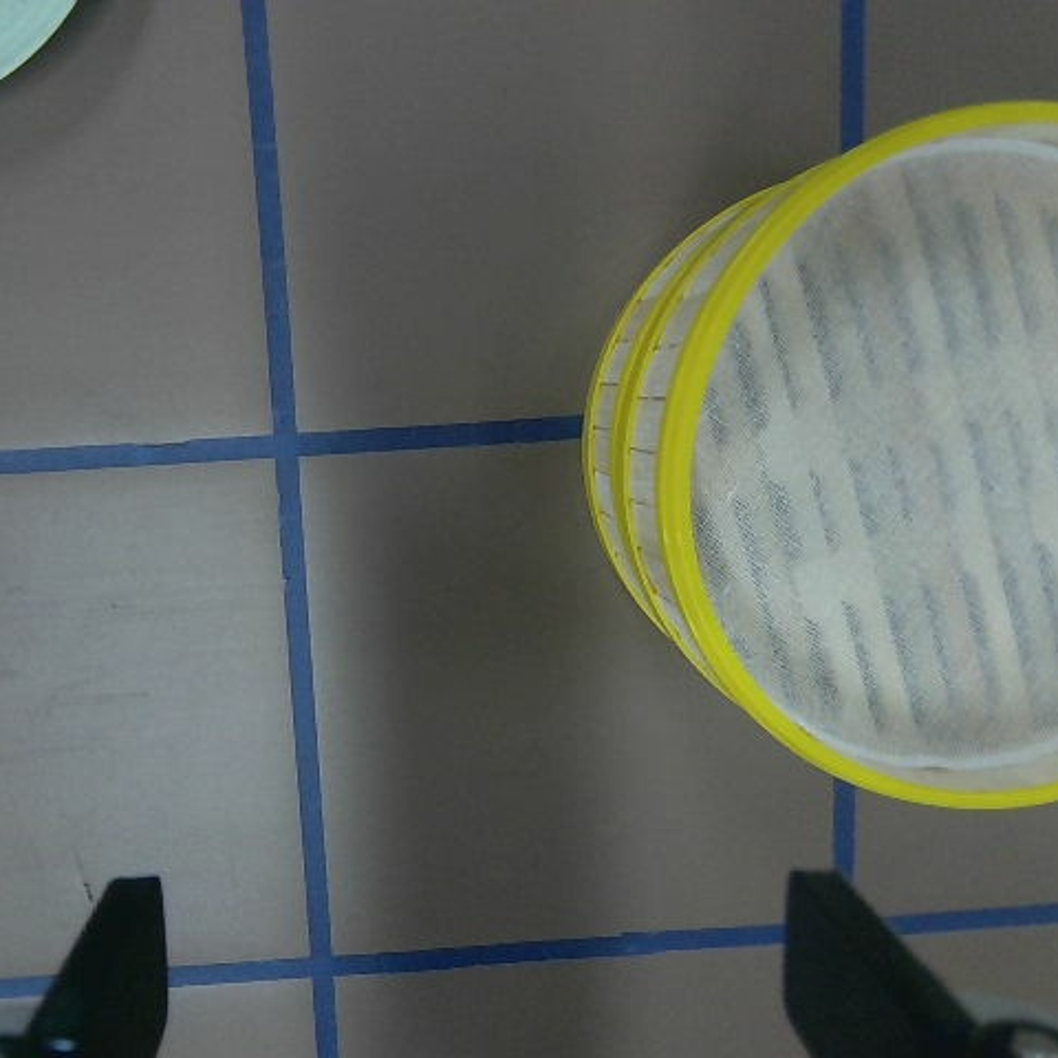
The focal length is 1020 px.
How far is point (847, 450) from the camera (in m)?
0.35
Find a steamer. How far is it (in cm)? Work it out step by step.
Pixel: (880, 441)
Edges: (835, 159), (835, 774)
Size in pixels = 774 - 159 = 615 px
Physical size ~ 19.9 cm
Distance = focal length * physical size / size in pixels = 1020 * 19.9 / 615 = 33.0 cm
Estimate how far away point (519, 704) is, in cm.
45.3
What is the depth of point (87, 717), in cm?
45.0
